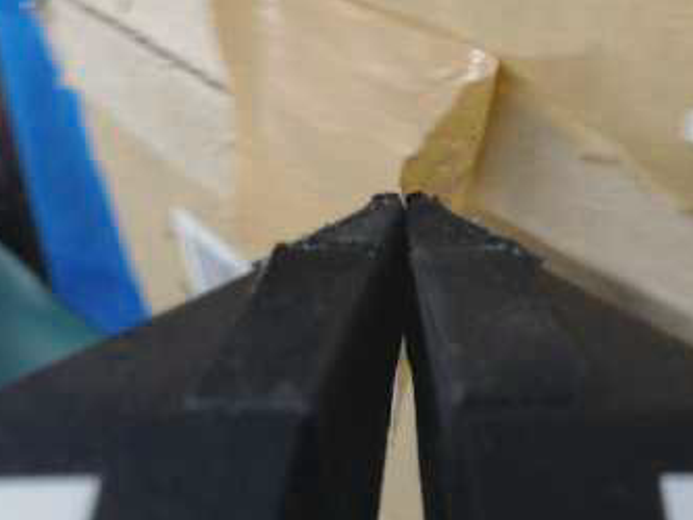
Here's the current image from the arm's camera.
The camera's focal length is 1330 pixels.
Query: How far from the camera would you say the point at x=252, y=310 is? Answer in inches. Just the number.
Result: 4
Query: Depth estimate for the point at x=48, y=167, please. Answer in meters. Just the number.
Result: 0.61
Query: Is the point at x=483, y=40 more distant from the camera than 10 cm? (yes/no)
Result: Yes.
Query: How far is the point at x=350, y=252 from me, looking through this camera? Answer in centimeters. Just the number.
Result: 12
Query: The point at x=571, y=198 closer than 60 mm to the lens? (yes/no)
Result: No.
